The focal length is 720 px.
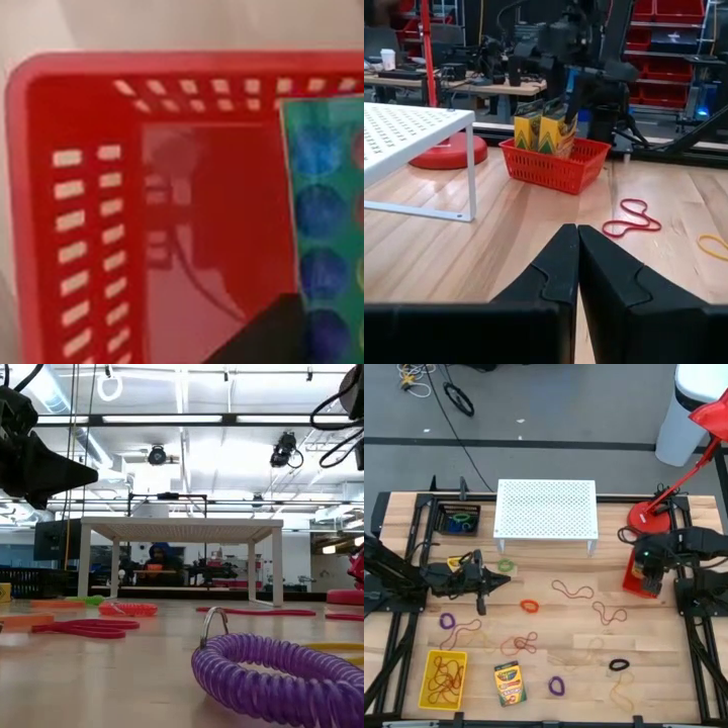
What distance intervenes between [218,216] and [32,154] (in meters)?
0.065

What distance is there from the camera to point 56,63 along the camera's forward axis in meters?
0.145

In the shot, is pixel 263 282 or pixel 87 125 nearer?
pixel 87 125

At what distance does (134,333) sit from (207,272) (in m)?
0.025

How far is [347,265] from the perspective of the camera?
0.093 m

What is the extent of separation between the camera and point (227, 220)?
199mm

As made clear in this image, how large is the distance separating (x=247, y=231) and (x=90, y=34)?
0.068 metres

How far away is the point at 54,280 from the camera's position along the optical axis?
15.8 centimetres

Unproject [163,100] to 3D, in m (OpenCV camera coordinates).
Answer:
(-0.003, -0.019, 0.171)

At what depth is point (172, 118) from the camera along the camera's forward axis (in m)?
0.192

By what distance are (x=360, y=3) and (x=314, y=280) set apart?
0.400 feet

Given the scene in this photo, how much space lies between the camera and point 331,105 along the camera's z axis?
95 millimetres

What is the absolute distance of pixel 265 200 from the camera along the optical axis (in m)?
0.198

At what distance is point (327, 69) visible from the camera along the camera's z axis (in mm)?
139

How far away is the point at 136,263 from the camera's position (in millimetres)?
197

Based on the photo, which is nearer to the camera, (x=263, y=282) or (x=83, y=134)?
(x=83, y=134)

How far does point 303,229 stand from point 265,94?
0.234 feet

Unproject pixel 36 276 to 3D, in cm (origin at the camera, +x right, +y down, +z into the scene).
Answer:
(-2.8, 1.9, 15.1)

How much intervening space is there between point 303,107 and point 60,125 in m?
0.077

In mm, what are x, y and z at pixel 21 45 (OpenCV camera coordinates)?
(-41, -36, 205)
